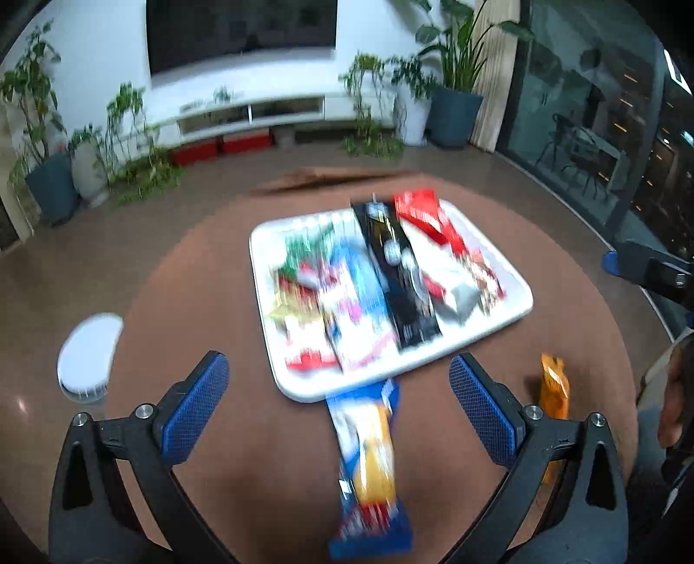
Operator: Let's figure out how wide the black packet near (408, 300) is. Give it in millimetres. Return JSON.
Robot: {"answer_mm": 43}
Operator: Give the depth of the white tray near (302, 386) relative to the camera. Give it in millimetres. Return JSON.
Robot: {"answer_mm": 201}
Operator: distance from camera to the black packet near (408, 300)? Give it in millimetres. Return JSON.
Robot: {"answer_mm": 256}
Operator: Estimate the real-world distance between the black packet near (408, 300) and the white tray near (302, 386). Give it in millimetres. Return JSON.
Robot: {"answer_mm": 130}
